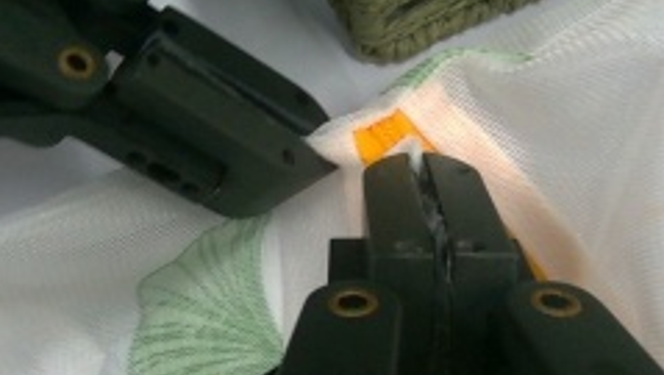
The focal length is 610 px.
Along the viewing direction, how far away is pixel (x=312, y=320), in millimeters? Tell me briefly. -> 64 mm, roughly.
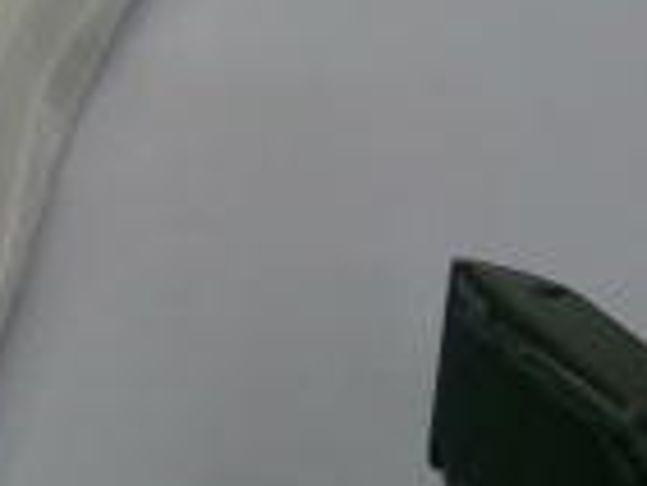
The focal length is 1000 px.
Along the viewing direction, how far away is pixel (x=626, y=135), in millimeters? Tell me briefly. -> 180 mm, roughly.
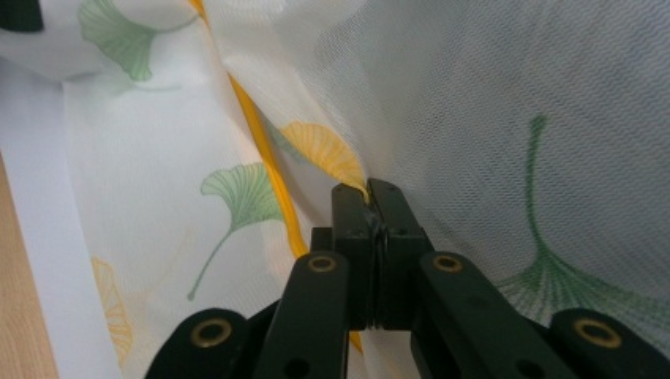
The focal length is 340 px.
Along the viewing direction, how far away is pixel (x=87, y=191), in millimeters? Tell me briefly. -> 167 mm, roughly.
